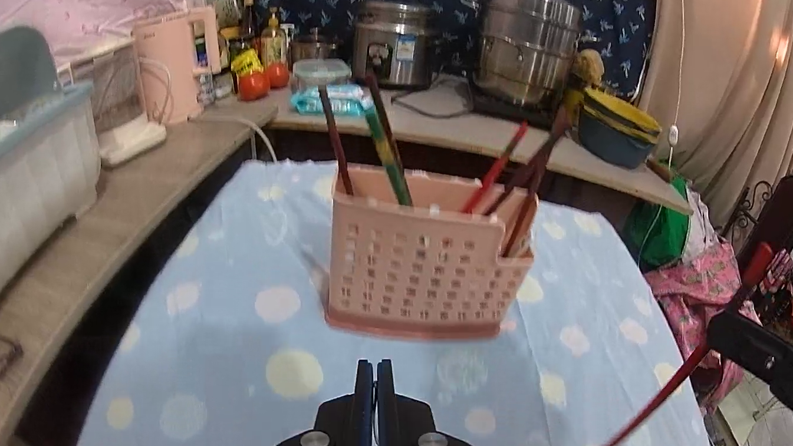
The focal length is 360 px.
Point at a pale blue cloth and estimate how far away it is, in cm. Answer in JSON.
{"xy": [228, 356], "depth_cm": 32.3}
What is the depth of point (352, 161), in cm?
91.0
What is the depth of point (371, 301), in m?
0.34
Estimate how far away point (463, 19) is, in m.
0.97
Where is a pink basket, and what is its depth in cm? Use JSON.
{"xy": [421, 271], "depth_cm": 30.5}
